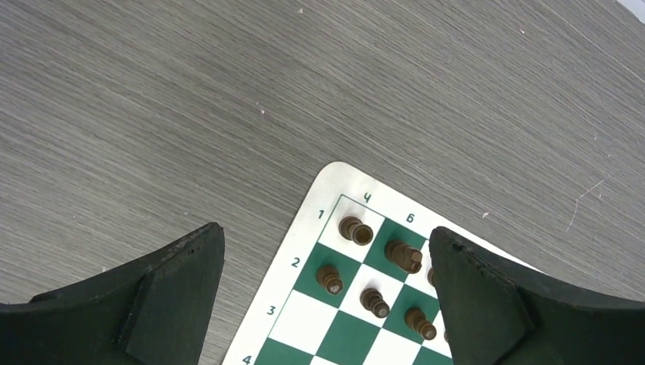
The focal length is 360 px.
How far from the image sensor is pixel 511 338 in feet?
0.258

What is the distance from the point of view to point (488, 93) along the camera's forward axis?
272mm

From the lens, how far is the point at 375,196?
257 millimetres

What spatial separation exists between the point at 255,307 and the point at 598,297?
8.28 inches

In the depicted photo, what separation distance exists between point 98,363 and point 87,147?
19.0 centimetres

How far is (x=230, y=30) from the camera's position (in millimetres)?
234

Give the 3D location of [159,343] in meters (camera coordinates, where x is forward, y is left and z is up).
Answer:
(0.094, 0.043, -0.042)

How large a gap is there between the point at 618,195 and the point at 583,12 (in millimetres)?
155

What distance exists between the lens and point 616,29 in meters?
0.291

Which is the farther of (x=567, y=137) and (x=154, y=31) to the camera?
(x=567, y=137)

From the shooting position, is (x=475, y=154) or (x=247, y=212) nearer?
(x=247, y=212)

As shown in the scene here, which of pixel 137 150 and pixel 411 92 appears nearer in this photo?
pixel 137 150

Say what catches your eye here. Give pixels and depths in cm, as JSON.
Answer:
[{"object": "board", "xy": [299, 317], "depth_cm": 25.1}]

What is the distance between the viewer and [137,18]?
22.4 cm

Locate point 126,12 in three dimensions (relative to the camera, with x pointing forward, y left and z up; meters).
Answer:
(0.222, 0.119, 0.104)

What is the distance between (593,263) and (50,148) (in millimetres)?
413

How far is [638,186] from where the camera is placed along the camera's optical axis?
30.3cm

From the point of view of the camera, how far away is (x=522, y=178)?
0.281 metres
